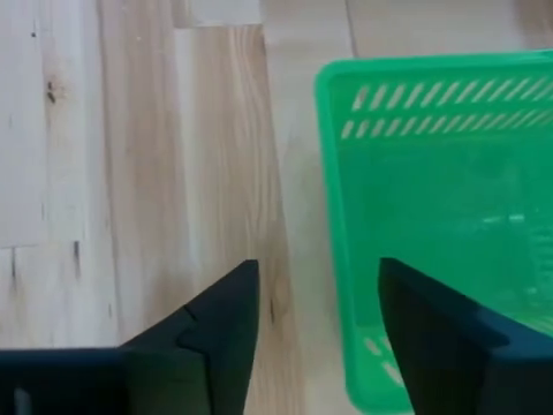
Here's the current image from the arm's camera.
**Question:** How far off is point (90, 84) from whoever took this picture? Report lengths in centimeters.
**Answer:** approximately 17.8 cm

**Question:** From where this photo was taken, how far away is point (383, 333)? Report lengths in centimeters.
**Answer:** approximately 16.6 cm

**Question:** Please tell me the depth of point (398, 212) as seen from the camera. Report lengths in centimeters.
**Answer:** approximately 17.6 cm

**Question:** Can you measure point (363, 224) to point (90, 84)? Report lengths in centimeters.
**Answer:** approximately 14.5 cm

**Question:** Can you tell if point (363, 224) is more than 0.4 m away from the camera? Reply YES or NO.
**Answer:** NO

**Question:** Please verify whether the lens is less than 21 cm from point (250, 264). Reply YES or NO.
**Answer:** YES

